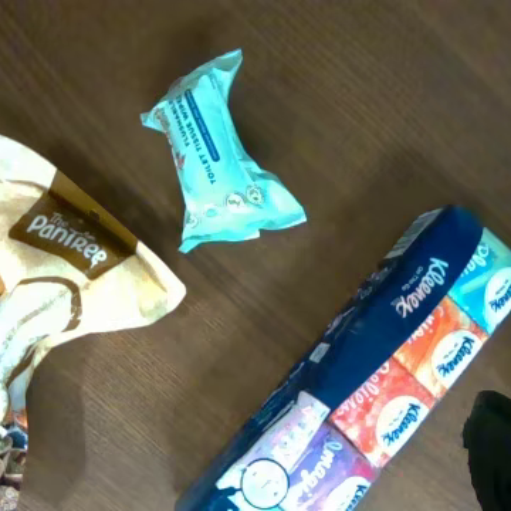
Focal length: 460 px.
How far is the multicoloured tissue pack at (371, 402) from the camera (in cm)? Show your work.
Actual size ~ 7.8 cm
Opposite edges: (310, 350), (411, 436)
Apparent size = sqrt((411 - 310)**2 + (436 - 350)**2) = 133 px
Depth = focal length * actual size / apparent size = 460 * 7.8 / 133 = 27.0 cm
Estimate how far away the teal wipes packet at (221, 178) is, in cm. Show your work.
Actual size ~ 11.0 cm
Opposite edges: (182, 78), (245, 239)
Apparent size = sqrt((245 - 182)**2 + (239 - 78)**2) = 173 px
Depth = focal length * actual size / apparent size = 460 * 11.0 / 173 = 29.2 cm
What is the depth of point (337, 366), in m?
0.274
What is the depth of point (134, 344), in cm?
31.3
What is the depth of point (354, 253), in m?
0.341
